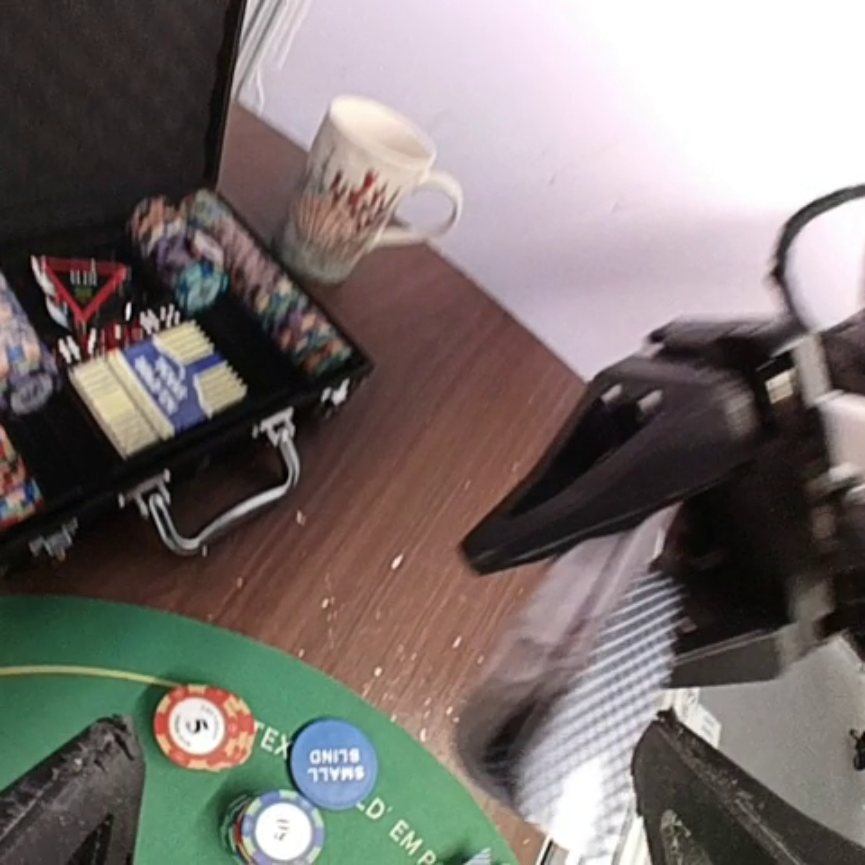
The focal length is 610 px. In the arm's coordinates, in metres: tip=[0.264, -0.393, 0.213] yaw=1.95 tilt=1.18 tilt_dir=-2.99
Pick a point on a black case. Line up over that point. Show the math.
Black case: at (15, 125)
Where the gripper would land: (178, 814)
Gap right in the image ≈ -0.212 m
Gap up in the image ≈ 0.325 m
Image right, in the arm's axes = (cos(yaw), sin(yaw)) = (cos(1.95), sin(1.95)) = (-0.370, 0.929)
Image up, in the arm's axes = (-sin(yaw), cos(yaw)) = (-0.929, -0.370)
Move = gap right × image right + gap up × image up = -0.212 × (-0.370, 0.929) + 0.325 × (-0.929, -0.370) = (-0.223, -0.317) m
Target = tip + move = (0.264, -0.393) + (-0.223, -0.317) = (0.041, -0.710) m
Length of the move = √((-0.223)² + (-0.317)²) = 0.388 m
Lined up before the move (within 0.02 m)? 0.388 ≥ 0.02, so no
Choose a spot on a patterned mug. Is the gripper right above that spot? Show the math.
Patterned mug: at (372, 157)
Where the gripper would land: (178, 814)
Gap right in the image ≈ 0.023 m
Gap up in the image ≈ 0.401 m
Image right, in the arm's axes = (cos(yaw), sin(yaw)) = (cos(1.95), sin(1.95)) = (-0.370, 0.929)
Image up, in the arm's axes = (-sin(yaw), cos(yaw)) = (-0.929, -0.370)
Move = gap right × image right + gap up × image up = 0.023 × (-0.370, 0.929) + 0.401 × (-0.929, -0.370) = (-0.381, -0.127) m
Target = tip + move = (0.264, -0.393) + (-0.381, -0.127) = (-0.117, -0.520) m
Length of the move = √((-0.381)² + (-0.127)²) = 0.402 m
Lined up (within 0.02 m)? 0.402 ≥ 0.02, so no
